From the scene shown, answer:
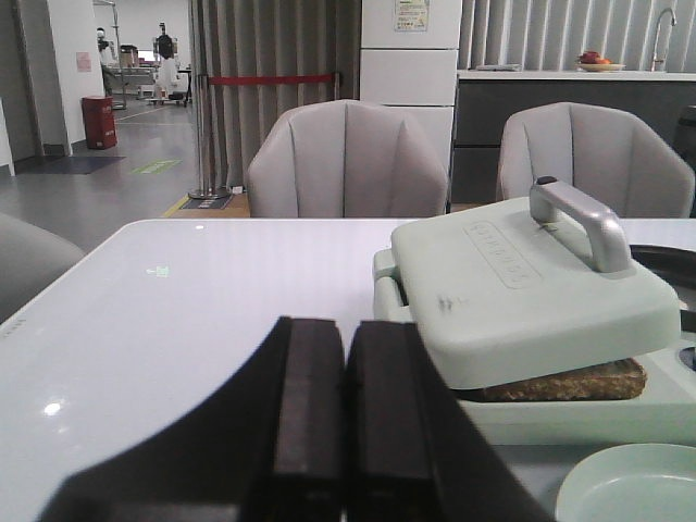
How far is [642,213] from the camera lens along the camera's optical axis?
1345 millimetres

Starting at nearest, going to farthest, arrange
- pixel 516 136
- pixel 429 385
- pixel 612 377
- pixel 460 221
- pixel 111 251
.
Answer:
pixel 429 385, pixel 612 377, pixel 460 221, pixel 111 251, pixel 516 136

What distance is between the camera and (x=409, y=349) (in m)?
0.101

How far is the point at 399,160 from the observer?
4.404 ft

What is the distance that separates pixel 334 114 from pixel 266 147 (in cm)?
20.0

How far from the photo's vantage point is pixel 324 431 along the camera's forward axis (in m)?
0.078

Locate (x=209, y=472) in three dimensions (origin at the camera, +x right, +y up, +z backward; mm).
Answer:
(-16, -28, -63)

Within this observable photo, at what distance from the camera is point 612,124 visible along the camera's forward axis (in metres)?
1.381

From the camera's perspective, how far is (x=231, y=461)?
0.066 m

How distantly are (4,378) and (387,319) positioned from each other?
1.133 ft

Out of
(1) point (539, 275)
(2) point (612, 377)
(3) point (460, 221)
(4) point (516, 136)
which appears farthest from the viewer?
(4) point (516, 136)

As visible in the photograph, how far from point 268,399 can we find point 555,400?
1.036ft

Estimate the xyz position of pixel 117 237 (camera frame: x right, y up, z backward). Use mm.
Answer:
(-360, -1, -837)

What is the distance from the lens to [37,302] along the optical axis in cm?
61.6

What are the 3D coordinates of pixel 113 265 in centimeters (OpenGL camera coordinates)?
(-31.9, -3.9, -72.7)

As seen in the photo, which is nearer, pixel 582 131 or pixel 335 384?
pixel 335 384

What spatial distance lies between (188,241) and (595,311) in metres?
0.629

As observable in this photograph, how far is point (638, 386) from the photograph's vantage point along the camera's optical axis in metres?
0.349

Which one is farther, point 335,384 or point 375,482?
point 335,384

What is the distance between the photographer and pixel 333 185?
139.6 cm

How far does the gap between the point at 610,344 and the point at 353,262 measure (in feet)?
1.464

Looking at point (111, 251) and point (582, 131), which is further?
point (582, 131)

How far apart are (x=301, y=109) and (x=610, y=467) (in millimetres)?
1164
